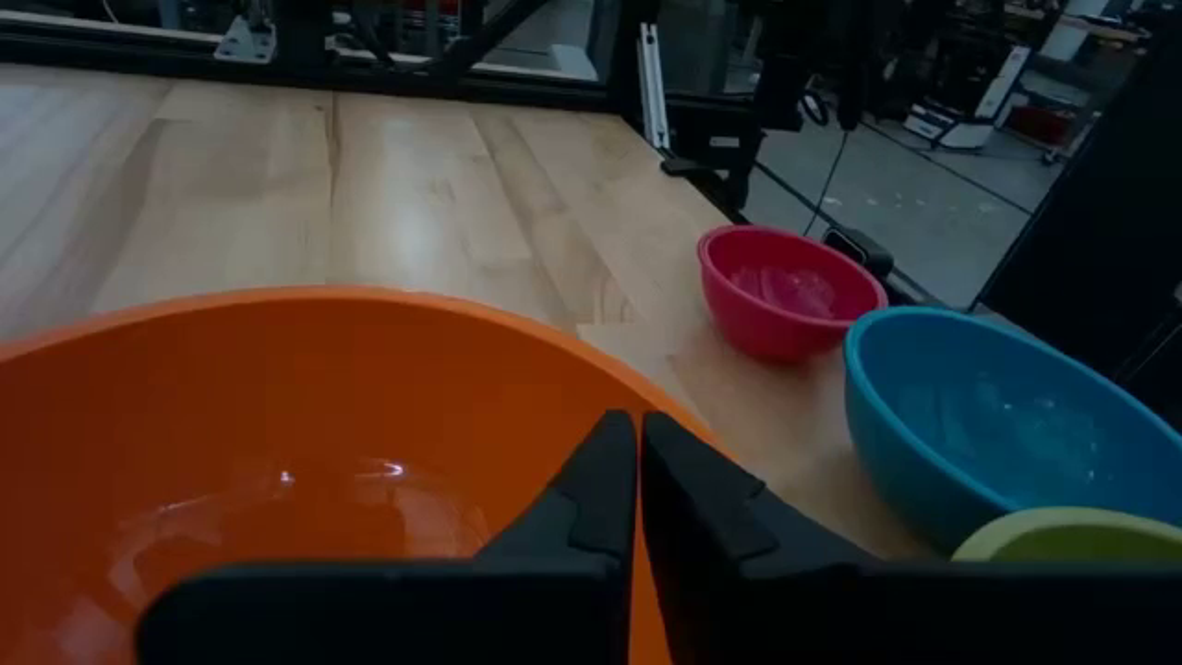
Q: If the blue bowl @ (994,433) were knocked straight sideways toward the closer of the photo's left and right edges, which edge would it head for, right or left?
[A] left [B] right
A: [B]
Q: If someone blew on the pink bowl @ (789,292) from the side facing the middle of the photo, which way would it drift in the image, right or left?
[A] left [B] right
A: [B]
Q: If you stood where the camera is, facing the same way, which way, left or right, would you turn your head to look straight at the blue bowl @ (994,433)?
[A] right [B] left
A: [A]
